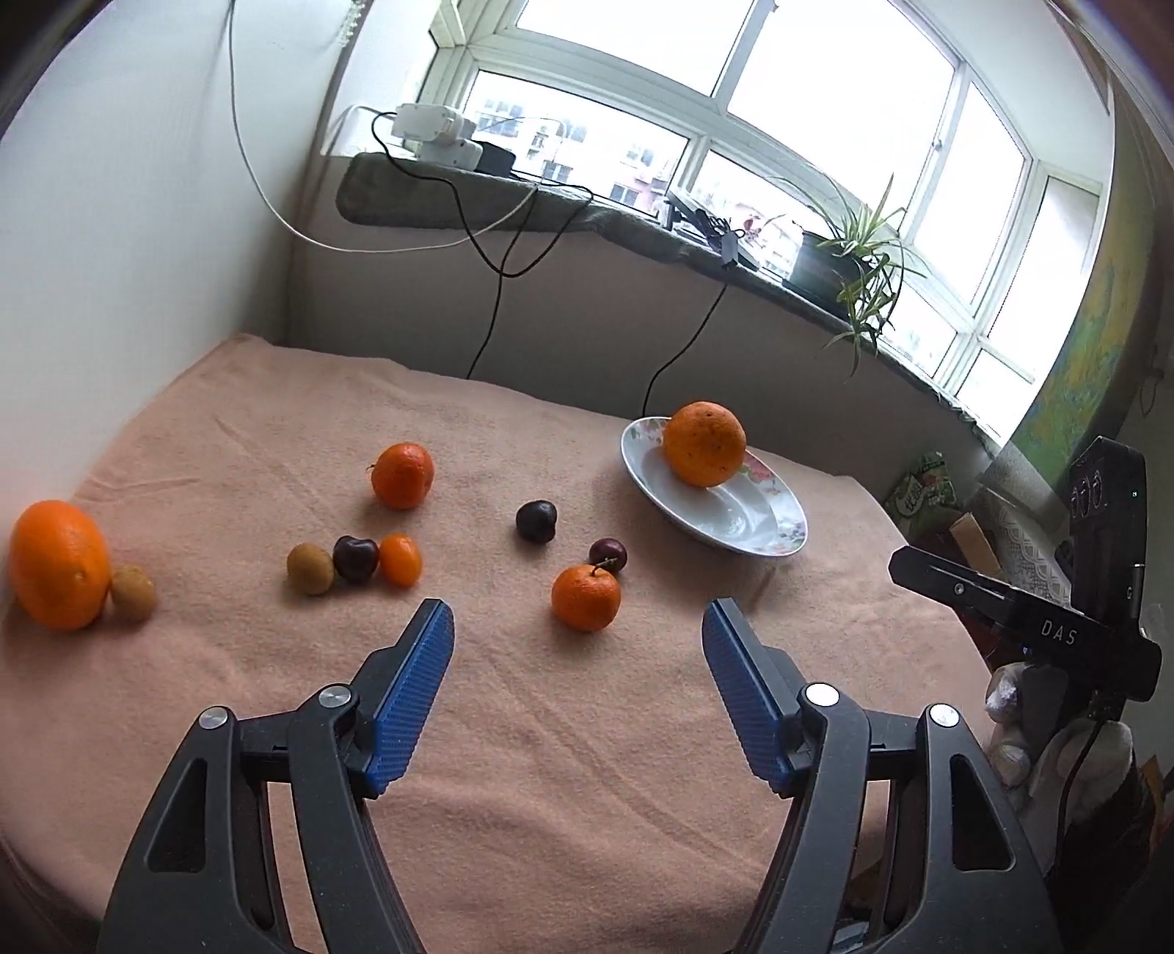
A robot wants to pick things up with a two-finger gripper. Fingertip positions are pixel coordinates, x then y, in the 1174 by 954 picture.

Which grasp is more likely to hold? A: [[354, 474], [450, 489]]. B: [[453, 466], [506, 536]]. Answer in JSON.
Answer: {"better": "A", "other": "misses"}

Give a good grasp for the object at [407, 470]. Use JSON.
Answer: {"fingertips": [[342, 484], [456, 481]]}

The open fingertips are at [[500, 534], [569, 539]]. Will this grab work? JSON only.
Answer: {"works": false, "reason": "slips"}

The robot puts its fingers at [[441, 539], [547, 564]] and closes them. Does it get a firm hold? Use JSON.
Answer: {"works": false, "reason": "misses"}

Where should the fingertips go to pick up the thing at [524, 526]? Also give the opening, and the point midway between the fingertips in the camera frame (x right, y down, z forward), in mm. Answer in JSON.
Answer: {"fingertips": [[499, 513], [569, 539]], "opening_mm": 47, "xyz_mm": [-28, 24, 282]}

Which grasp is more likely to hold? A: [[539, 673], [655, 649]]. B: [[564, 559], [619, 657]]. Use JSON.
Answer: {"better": "B", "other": "misses"}

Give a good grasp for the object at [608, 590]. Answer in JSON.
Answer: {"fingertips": [[534, 580], [627, 632]]}

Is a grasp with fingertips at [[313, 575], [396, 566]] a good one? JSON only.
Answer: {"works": false, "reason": "too_narrow"}

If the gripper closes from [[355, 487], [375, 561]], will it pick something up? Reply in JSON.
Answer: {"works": false, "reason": "finger_hits_object"}

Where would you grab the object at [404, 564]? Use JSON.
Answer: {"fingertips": [[278, 564], [430, 557]]}

